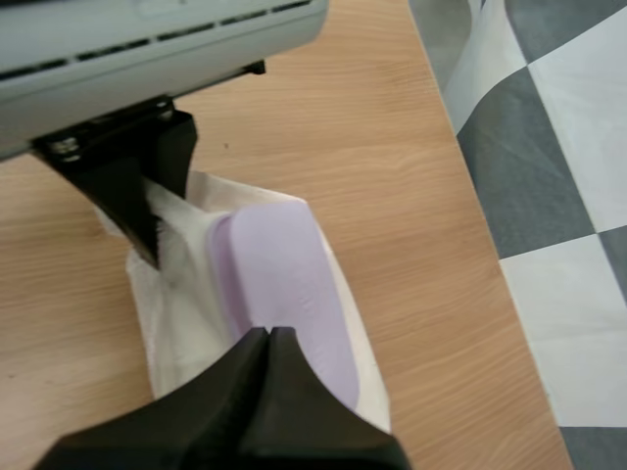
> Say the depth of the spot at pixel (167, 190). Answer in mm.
167 mm
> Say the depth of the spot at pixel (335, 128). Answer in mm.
325 mm
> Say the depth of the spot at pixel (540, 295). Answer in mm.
339 mm
